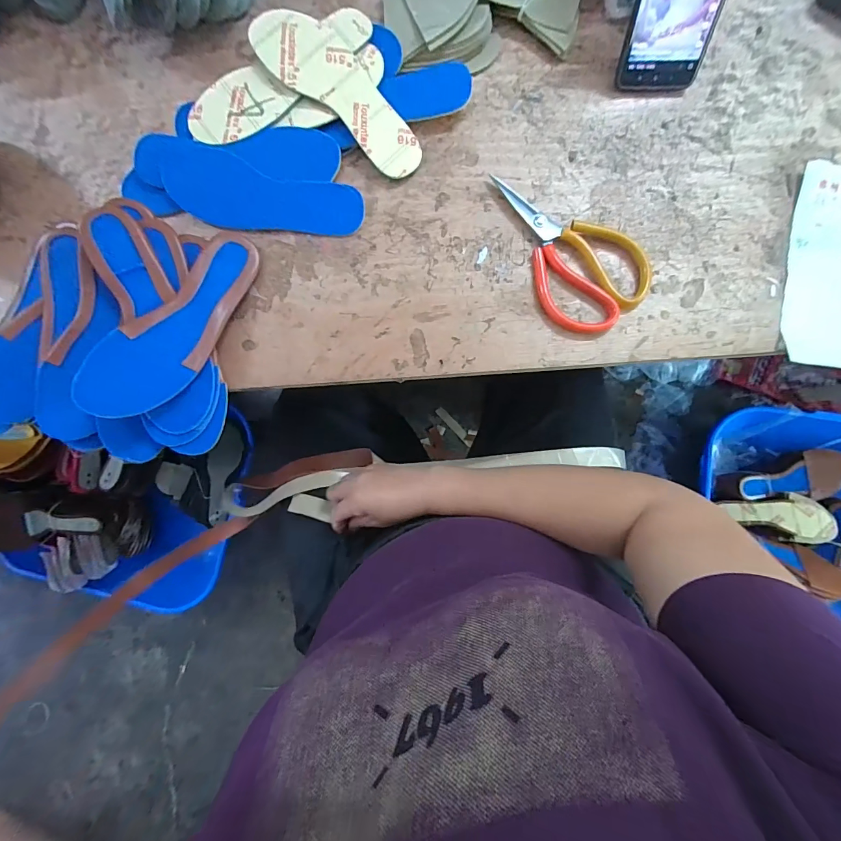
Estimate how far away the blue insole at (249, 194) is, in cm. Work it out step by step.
Edge pixels: (159, 168), (360, 227)
True span ~ 22.1 cm
Span in the image = sqrt((360 - 159)**2 + (227 - 168)**2) = 209 px
Focal length ~ 380 px
Distance from the camera = focal length * true span / span in the image = 380 * 22.1 / 209 = 40.2 cm
